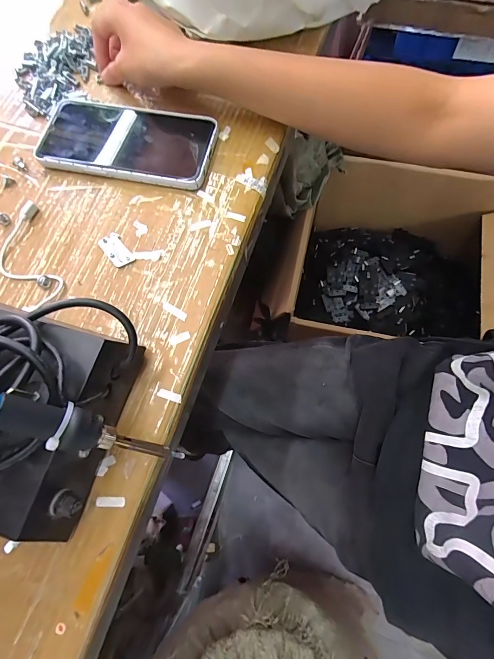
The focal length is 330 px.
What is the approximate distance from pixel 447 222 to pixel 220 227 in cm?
82.6

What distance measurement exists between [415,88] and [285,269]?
0.602 metres

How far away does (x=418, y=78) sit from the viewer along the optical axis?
0.855 feet

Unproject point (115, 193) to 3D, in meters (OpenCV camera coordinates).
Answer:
(-0.123, -0.127, 0.312)

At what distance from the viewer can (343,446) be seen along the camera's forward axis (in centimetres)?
45.3

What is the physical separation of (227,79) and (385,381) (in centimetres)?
37.6

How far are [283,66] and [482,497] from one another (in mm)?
394

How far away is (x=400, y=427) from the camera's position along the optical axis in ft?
1.320

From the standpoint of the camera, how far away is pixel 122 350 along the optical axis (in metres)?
0.236

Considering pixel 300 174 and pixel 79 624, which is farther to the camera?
pixel 300 174

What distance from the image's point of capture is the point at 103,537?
0.227 m

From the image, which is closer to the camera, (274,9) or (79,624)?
(79,624)

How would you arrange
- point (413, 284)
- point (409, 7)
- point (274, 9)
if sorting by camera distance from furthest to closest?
point (413, 284), point (409, 7), point (274, 9)

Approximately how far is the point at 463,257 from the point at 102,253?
0.997 metres

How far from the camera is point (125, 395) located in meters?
0.243

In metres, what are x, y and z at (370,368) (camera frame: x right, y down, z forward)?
(0.166, 0.053, 0.449)

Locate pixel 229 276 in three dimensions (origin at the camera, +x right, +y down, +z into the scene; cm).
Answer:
(-1.5, -4.6, 28.9)

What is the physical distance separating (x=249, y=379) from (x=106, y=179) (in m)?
0.292

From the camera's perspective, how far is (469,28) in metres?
0.589

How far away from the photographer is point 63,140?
32.0 centimetres

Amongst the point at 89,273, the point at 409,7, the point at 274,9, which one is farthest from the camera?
the point at 409,7

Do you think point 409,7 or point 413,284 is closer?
point 409,7

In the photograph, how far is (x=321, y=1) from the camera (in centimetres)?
31.4
